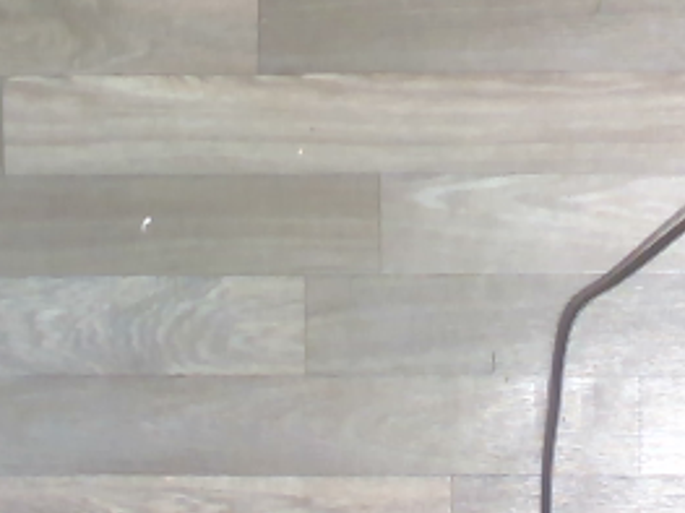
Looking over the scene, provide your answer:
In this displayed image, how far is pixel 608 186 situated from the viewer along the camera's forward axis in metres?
1.062

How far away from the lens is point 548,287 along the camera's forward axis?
3.485 ft

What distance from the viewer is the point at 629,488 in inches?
42.23

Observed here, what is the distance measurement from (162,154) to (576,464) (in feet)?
1.119

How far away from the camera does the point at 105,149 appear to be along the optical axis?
3.404ft

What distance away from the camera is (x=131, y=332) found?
1044mm

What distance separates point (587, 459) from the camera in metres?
1.070

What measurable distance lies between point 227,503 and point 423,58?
323 millimetres

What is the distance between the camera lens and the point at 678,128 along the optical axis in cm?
106.3

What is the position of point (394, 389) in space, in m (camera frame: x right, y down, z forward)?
(0.034, 0.088, 1.059)

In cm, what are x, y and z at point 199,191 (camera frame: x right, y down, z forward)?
(-9.5, -4.3, 104.3)

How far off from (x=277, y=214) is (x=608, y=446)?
0.265 meters

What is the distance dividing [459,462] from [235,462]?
14.8 centimetres

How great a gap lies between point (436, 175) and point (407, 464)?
0.193m

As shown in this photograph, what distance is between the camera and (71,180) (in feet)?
3.400

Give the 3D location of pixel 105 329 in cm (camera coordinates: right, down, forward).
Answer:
(-15.7, 4.9, 104.3)

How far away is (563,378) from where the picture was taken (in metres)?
1.066

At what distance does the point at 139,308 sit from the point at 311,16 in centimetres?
22.5
